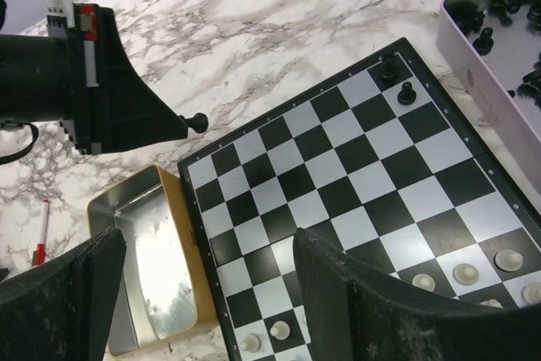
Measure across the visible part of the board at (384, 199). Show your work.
Actual span ≈ 27.9 cm
Edges: (204, 264), (495, 160)
Span in pixels = √((495 - 204)² + (264 - 160)²) = 309 px
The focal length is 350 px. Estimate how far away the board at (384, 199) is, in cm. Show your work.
Depth = focal length × actual span / span in pixels = 350 × 27.9 / 309 = 31.6 cm
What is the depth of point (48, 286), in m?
0.085
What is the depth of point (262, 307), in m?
0.331
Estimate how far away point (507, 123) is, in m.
0.273
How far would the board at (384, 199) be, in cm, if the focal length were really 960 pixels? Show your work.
Depth = focal length × actual span / span in pixels = 960 × 27.9 / 309 = 86.7 cm
